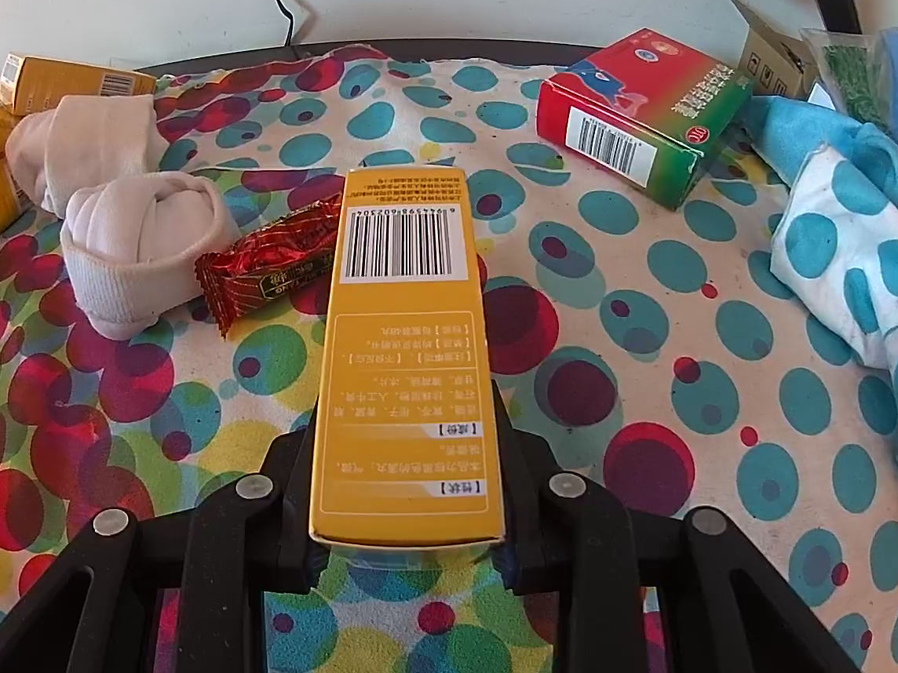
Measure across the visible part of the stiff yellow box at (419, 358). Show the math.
Actual size ≈ 3.1 cm
Edges: (323, 361), (487, 356)
Size in pixels = √((487 − 323)² + (361 − 356)²) = 164 px
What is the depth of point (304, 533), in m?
0.070
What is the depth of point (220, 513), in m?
0.068
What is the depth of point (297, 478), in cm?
8.1
